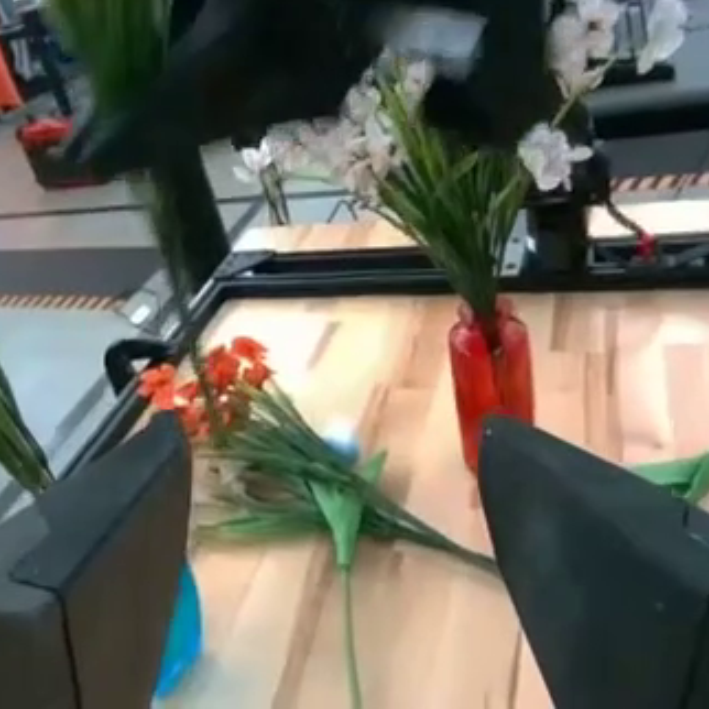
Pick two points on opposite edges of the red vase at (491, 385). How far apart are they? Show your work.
True span ≈ 5.1 cm
Endpoints: (453, 390), (532, 381)
Apparent span = √((532 - 453)² + (390 - 381)²) = 80 px
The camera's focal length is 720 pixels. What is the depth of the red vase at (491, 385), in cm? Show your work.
Depth = focal length × true span / apparent span = 720 × 5.1 / 80 = 45.9 cm
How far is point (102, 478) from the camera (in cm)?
8.2
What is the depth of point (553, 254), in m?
0.681
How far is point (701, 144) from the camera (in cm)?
91.3
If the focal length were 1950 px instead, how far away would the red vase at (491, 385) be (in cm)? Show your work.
Depth = focal length × true span / apparent span = 1950 × 5.1 / 80 = 124.3 cm
